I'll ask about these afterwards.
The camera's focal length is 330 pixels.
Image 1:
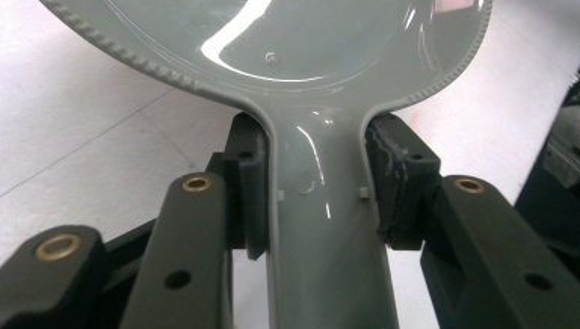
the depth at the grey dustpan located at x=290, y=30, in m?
About 0.132 meters
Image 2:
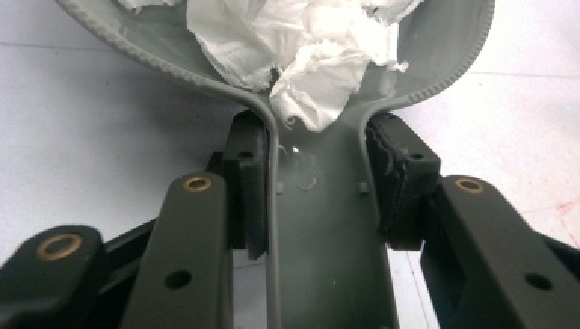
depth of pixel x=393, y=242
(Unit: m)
About 0.085 meters
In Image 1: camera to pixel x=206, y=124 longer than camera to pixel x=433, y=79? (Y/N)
Y
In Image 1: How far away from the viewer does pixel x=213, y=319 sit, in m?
About 0.047 meters
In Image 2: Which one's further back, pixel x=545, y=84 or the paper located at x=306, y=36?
Pixel x=545, y=84
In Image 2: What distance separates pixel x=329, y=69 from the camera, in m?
About 0.100 meters
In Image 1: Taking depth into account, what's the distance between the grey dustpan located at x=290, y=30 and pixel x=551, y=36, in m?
About 0.319 meters
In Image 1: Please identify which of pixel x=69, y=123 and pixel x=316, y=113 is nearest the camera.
Pixel x=316, y=113
